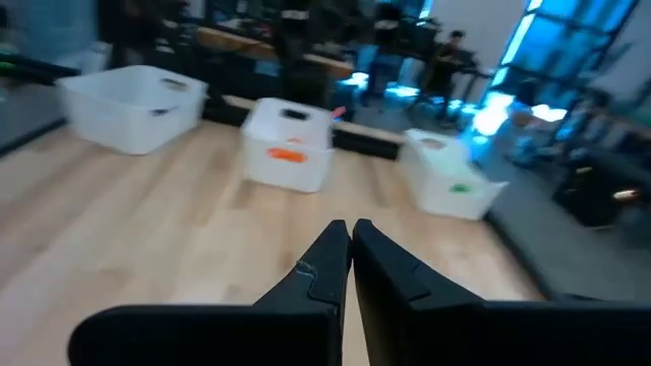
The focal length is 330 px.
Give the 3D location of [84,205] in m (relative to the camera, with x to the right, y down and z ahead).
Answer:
(-0.286, 0.029, 0.392)

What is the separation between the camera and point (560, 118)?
13.283ft

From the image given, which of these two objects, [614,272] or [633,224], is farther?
[633,224]

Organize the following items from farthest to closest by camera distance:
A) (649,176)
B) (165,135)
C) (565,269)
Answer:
(649,176)
(565,269)
(165,135)

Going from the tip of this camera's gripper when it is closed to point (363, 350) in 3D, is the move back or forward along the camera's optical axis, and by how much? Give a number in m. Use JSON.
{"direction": "forward", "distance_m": 0.201}

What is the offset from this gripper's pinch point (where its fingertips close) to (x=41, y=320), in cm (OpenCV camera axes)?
(-24.0, 9.4, 15.6)

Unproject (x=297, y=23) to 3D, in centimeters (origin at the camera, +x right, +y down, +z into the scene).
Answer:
(-3.8, -22.8, 47.4)

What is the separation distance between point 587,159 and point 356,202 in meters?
3.46

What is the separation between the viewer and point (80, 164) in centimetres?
46.4

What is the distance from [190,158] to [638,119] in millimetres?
4542

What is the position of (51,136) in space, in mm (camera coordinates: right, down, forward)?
(-423, -70, 507)

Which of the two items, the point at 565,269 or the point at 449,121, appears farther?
the point at 449,121

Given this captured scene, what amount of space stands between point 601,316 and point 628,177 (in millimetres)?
3684

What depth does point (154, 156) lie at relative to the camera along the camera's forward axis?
530mm

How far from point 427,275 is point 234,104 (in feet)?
2.48

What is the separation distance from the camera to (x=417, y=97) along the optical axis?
404.6 cm

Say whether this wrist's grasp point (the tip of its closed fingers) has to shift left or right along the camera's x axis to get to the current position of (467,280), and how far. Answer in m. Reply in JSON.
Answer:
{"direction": "right", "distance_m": 0.180}

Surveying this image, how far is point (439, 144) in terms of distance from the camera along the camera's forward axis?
710 mm

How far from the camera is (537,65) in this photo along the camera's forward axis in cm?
397.2

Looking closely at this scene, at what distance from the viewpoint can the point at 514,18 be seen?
378.9 centimetres

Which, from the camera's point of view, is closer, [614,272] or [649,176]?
[614,272]

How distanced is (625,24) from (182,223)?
5.11 m

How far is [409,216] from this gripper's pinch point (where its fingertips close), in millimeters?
463

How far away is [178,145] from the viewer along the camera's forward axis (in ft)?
1.89

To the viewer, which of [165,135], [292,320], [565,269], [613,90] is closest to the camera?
[292,320]

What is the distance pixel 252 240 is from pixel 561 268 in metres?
2.40

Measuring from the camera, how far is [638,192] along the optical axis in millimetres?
2708
